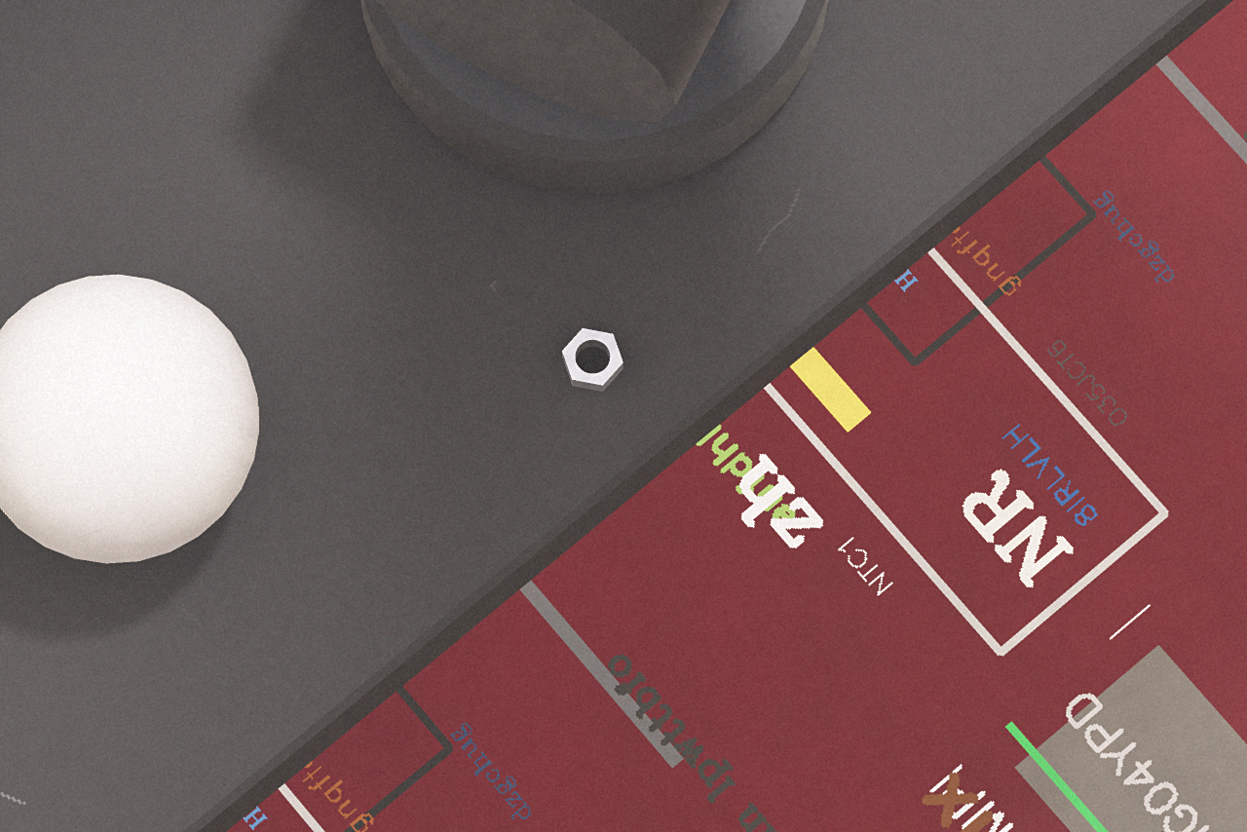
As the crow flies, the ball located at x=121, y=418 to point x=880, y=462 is 1.025m.
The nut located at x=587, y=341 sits 1.079m from the camera.
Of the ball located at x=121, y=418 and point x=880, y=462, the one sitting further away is point x=880, y=462.
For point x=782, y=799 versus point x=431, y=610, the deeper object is point x=782, y=799.
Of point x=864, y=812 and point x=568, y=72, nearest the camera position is point x=568, y=72.
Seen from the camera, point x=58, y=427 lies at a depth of 1.014m.
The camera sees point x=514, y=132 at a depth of 1.061m.
